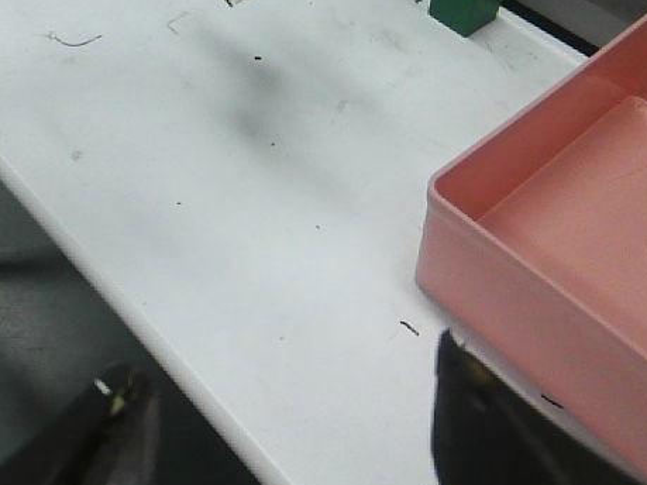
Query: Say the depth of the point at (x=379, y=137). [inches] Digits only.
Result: 22.9
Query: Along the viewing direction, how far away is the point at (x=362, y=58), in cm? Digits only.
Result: 63.8
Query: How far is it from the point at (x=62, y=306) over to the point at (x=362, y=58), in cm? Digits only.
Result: 87.8
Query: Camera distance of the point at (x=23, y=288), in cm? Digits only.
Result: 129.4
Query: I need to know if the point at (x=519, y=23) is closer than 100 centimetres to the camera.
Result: yes
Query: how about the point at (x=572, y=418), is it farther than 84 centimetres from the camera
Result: no
